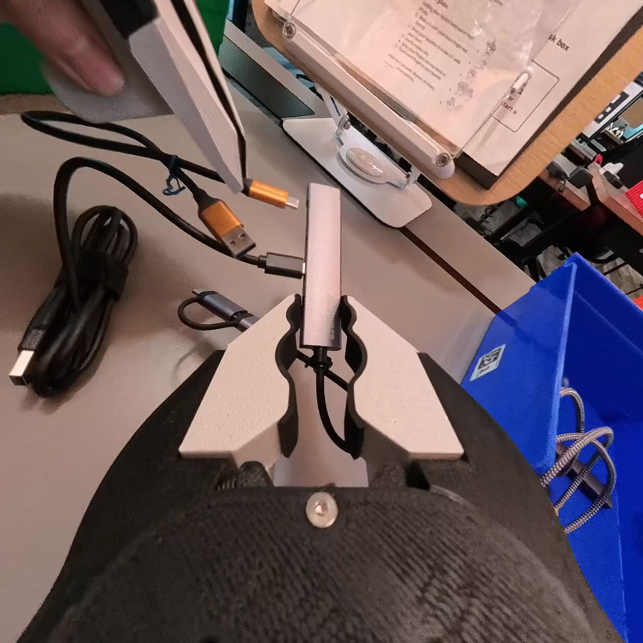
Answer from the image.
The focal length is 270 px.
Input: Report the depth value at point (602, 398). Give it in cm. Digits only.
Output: 31.6
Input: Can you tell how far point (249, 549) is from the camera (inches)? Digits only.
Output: 1.8
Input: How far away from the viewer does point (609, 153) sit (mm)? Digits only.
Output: 2035
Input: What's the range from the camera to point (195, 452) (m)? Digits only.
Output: 0.063
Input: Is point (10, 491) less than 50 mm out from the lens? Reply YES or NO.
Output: NO
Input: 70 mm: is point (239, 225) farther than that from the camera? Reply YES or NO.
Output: YES
